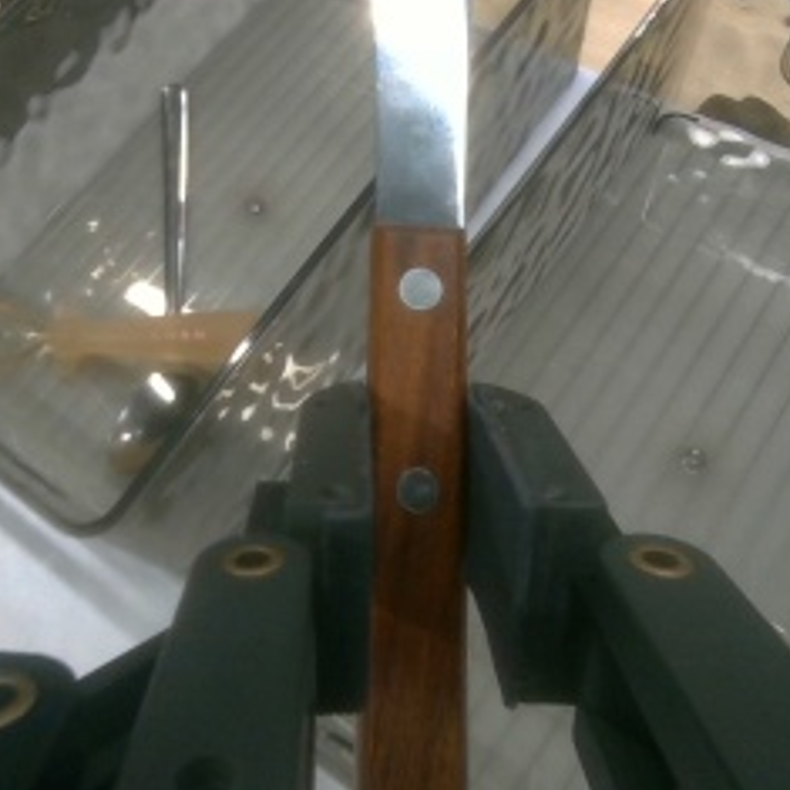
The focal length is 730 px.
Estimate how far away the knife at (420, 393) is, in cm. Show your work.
Actual size ≈ 1.1 cm
Edges: (371, 393), (465, 393)
Size in the image = 465 - 371 = 94 px
Depth = focal length × actual size / size in the image = 730 × 1.1 / 94 = 8.5 cm
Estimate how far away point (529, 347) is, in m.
0.255
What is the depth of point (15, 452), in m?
0.264
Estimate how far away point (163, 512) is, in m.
0.188
